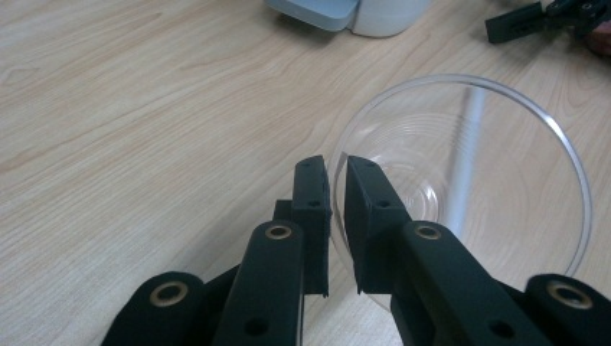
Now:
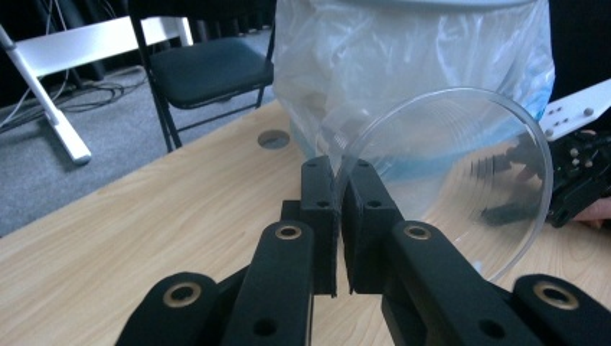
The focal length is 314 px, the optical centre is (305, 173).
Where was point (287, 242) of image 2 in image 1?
on the gripper
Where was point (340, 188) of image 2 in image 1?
moved
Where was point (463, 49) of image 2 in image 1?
out of view
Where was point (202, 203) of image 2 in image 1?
out of view
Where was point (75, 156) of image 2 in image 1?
out of view
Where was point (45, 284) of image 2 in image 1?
out of view
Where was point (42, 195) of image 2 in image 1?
out of view
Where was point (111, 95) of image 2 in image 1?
out of view
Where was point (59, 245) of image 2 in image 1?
out of view
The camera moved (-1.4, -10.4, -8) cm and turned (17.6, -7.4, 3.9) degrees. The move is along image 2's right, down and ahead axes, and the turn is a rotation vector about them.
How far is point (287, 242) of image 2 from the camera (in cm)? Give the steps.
Same point in image 1: it moves with the camera, so can't triangulate
Estimated depth: about 7.0 cm
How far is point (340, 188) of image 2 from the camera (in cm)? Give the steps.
Same point in image 1: it moved, so can't triangulate
Estimated depth: about 10.1 cm
